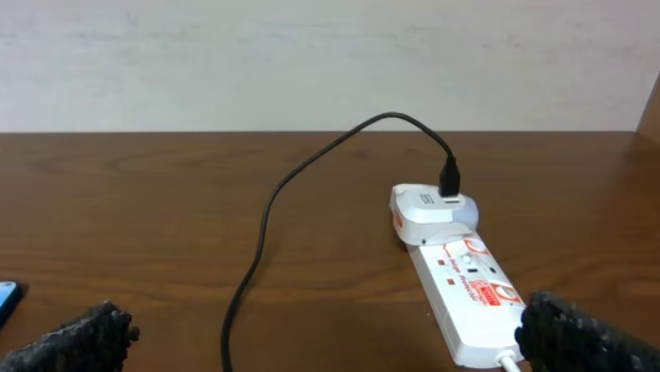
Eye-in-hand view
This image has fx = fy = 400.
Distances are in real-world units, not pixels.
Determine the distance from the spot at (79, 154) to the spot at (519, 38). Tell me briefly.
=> 0.641 meters
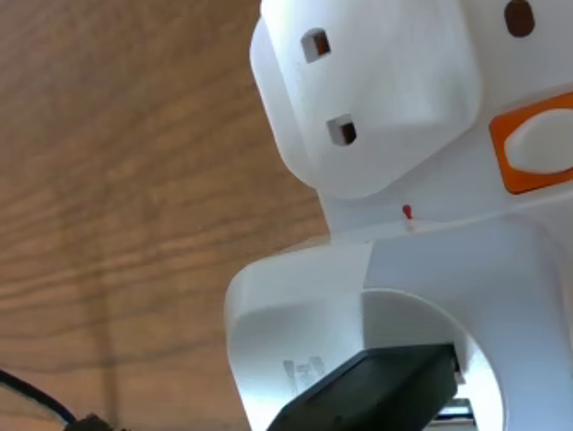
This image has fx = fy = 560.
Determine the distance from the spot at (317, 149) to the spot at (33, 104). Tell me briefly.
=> 0.140 meters
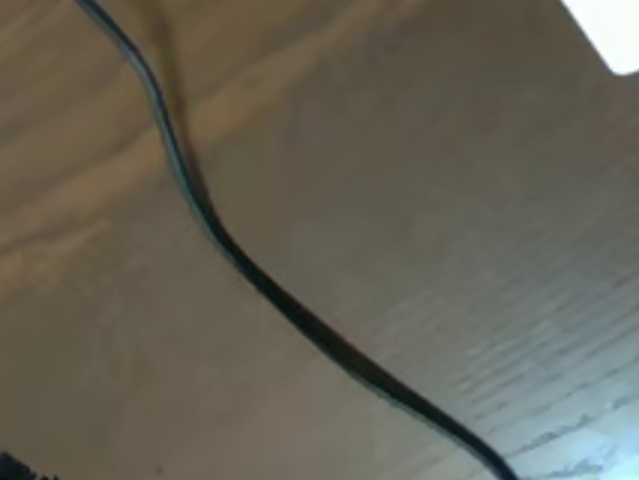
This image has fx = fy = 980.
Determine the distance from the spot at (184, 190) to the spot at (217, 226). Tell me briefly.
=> 0.019 meters
